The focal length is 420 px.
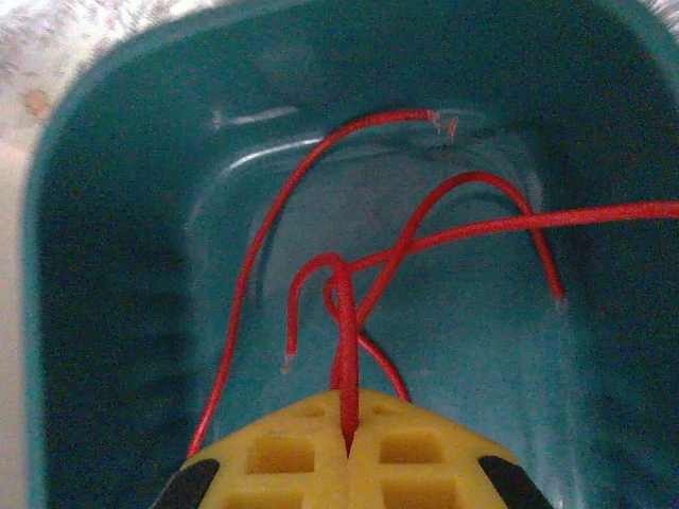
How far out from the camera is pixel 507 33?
107mm

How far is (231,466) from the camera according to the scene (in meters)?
0.06

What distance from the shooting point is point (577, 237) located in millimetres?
132

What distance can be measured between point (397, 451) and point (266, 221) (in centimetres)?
10.7

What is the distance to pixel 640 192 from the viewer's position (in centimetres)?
9.8

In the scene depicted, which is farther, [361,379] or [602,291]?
[361,379]

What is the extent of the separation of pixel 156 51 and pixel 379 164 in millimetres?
81

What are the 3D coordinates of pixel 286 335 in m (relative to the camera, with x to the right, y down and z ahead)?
(-0.021, 0.031, 0.158)

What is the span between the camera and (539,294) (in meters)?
0.14

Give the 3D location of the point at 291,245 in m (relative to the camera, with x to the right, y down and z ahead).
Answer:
(-0.020, -0.003, 0.160)

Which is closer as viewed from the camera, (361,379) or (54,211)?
(54,211)

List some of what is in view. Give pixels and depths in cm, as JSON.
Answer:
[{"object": "teal bin", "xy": [107, 212], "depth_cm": 13.0}]

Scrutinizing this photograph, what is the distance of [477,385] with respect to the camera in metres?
0.14

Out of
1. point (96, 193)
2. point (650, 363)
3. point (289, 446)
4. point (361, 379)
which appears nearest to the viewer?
point (289, 446)

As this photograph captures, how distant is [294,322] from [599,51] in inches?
4.86

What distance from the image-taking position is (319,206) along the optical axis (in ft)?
0.52

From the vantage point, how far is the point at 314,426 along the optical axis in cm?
7.3

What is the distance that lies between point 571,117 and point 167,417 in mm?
162
